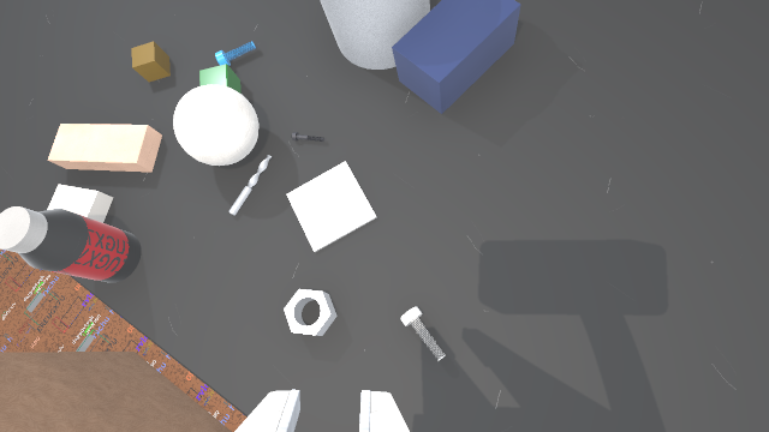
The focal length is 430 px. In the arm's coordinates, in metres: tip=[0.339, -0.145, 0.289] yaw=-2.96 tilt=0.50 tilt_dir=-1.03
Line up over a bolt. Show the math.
Bolt: at (422, 330)
Going straight down, the gripper lands at: (415, 367)
Error right in the image: about 0.007 m
Error up in the image: about 0.025 m
Image right, in the arm's axes = (cos(yaw), sin(yaw)) = (cos(-2.96), sin(-2.96)) = (-0.984, -0.181)
Image up, in the arm's axes = (-sin(yaw), cos(yaw)) = (0.181, -0.984)
Move = error right * image right + error up * image up = 0.007 * (-0.984, -0.181) + 0.025 * (0.181, -0.984) = (-0.002, -0.026) m
New position = tip + move = (0.339, -0.145) + (-0.002, -0.026) = (0.337, -0.171) m
Distance to move = sqrt((-0.002)^2 + (-0.026)^2) = 0.026 m
Lined up to begin with (within 0.02 m)? 0.026 >= 0.02, so no
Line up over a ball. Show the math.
Ball: at (215, 125)
Going straight down, the gripper lands at: (415, 367)
Error right in the image: about -0.145 m
Error up in the image: about 0.175 m
Image right, in the arm's axes = (cos(yaw), sin(yaw)) = (cos(-2.96), sin(-2.96)) = (-0.984, -0.181)
Image up, in the arm's axes = (-sin(yaw), cos(yaw)) = (0.181, -0.984)
Move = error right * image right + error up * image up = -0.145 * (-0.984, -0.181) + 0.175 * (0.181, -0.984) = (0.174, -0.146) m
New position = tip + move = (0.339, -0.145) + (0.174, -0.146) = (0.513, -0.291) m
Distance to move = sqrt(0.174^2 + (-0.146)^2) = 0.227 m
Lined up to begin with (within 0.02 m)? 0.227 >= 0.02, so no
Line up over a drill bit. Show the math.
Drill bit: at (249, 186)
Going straight down, the gripper lands at: (415, 367)
Error right in the image: about -0.140 m
Error up in the image: about 0.146 m
Image right, in the arm's axes = (cos(yaw), sin(yaw)) = (cos(-2.96), sin(-2.96)) = (-0.984, -0.181)
Image up, in the arm's axes = (-sin(yaw), cos(yaw)) = (0.181, -0.984)
Move = error right * image right + error up * image up = -0.140 * (-0.984, -0.181) + 0.146 * (0.181, -0.984) = (0.164, -0.118) m
New position = tip + move = (0.339, -0.145) + (0.164, -0.118) = (0.503, -0.263) m
Distance to move = sqrt(0.164^2 + (-0.118)^2) = 0.202 m
Lined up to begin with (within 0.02 m)? 0.202 >= 0.02, so no
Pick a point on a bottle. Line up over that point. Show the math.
Bottle: at (70, 244)
Going straight down, the gripper lands at: (415, 367)
Error right in the image: about -0.240 m
Error up in the image: about 0.083 m
Image right, in the arm's axes = (cos(yaw), sin(yaw)) = (cos(-2.96), sin(-2.96)) = (-0.984, -0.181)
Image up, in the arm's axes = (-sin(yaw), cos(yaw)) = (0.181, -0.984)
Move = error right * image right + error up * image up = -0.240 * (-0.984, -0.181) + 0.083 * (0.181, -0.984) = (0.251, -0.038) m
New position = tip + move = (0.339, -0.145) + (0.251, -0.038) = (0.590, -0.183) m
Distance to move = sqrt(0.251^2 + (-0.038)^2) = 0.254 m
Lined up to begin with (within 0.02 m)? 0.254 >= 0.02, so no
